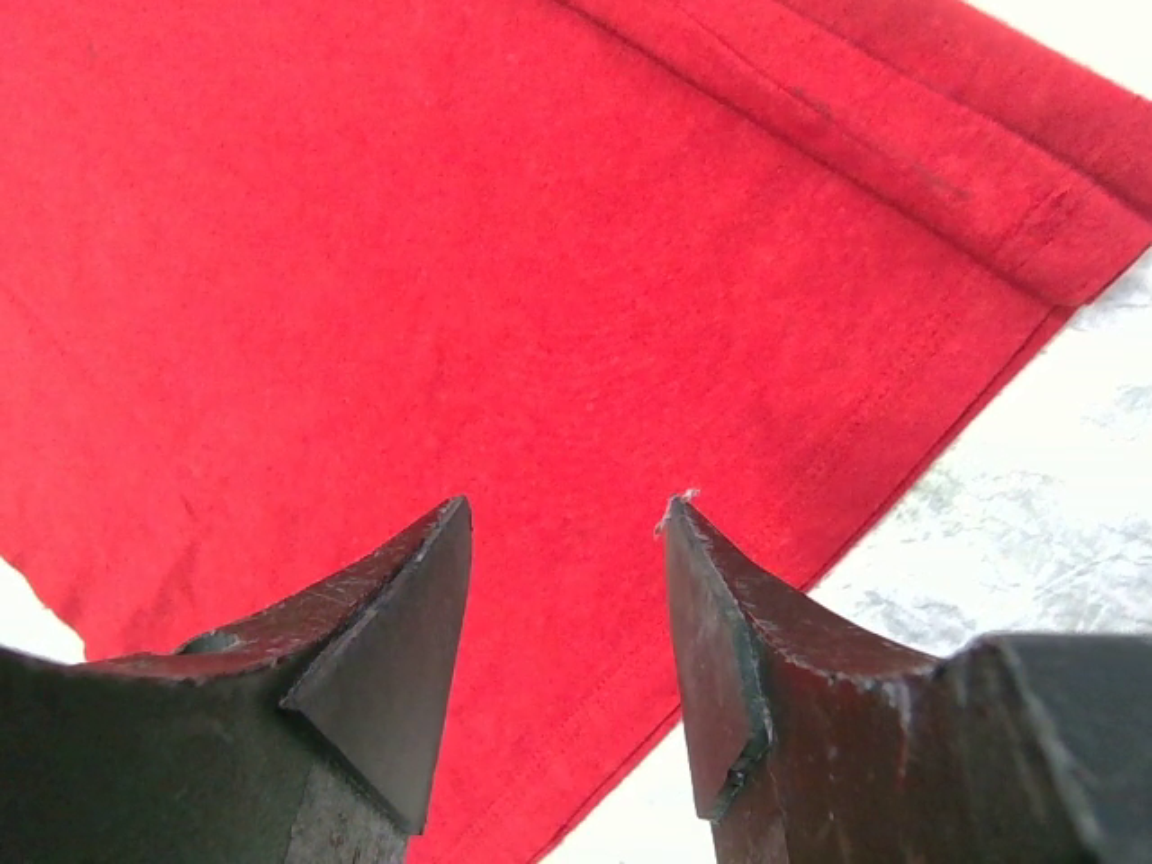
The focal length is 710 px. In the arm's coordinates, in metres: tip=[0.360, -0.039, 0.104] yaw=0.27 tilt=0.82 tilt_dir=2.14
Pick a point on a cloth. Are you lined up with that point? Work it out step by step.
Cloth: at (350, 265)
Going straight down, the gripper lands at: (661, 457)
Error right in the image ≈ -0.120 m
Error up in the image ≈ 0.069 m
Image right, in the arm's axes = (cos(yaw), sin(yaw)) = (cos(0.27), sin(0.27)) = (0.964, 0.267)
Image up, in the arm's axes = (-sin(yaw), cos(yaw)) = (-0.267, 0.964)
Move = error right × image right + error up × image up = -0.120 × (0.964, 0.267) + 0.069 × (-0.267, 0.964) = (-0.134, 0.034) m
Goal = tip + move = (0.360, -0.039) + (-0.134, 0.034) = (0.226, -0.005) m
Distance to move = √((-0.134)² + 0.034²) = 0.138 m
Lined up (within 0.02 m)? 0.138 ≥ 0.02, so no
